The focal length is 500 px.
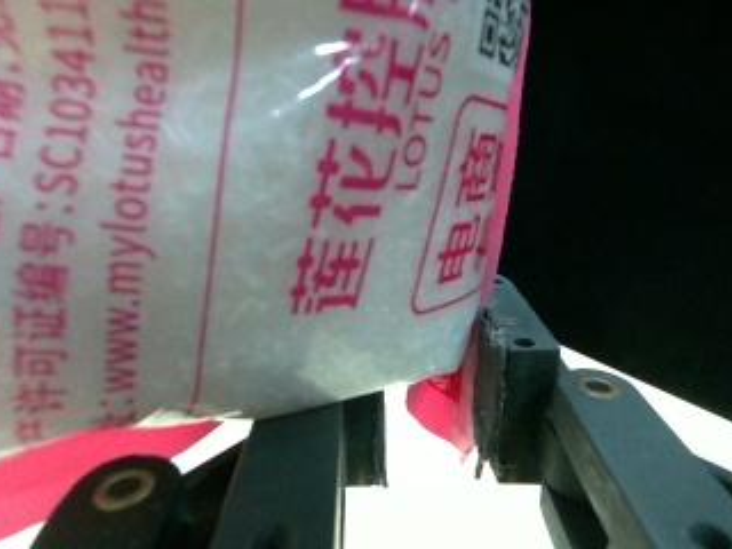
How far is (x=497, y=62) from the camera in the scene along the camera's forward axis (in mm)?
60

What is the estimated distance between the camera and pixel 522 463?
0.078 m

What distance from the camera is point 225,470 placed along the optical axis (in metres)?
0.067

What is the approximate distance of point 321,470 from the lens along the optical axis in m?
0.057

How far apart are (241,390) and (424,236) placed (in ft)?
0.098

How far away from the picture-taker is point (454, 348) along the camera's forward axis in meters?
0.076

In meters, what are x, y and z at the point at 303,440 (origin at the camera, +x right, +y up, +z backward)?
(-0.008, -0.021, -0.061)

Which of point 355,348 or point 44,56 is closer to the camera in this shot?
point 44,56

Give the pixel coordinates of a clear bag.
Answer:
[179, 207]

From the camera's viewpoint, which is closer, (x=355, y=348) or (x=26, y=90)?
(x=26, y=90)

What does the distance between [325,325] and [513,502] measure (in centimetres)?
17.5

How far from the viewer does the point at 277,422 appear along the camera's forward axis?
65mm

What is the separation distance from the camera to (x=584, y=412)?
65 mm

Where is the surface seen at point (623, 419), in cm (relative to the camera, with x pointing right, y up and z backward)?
(3.3, -1.9, -6.3)

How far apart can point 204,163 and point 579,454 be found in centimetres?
5.6

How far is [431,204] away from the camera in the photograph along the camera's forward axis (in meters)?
0.062
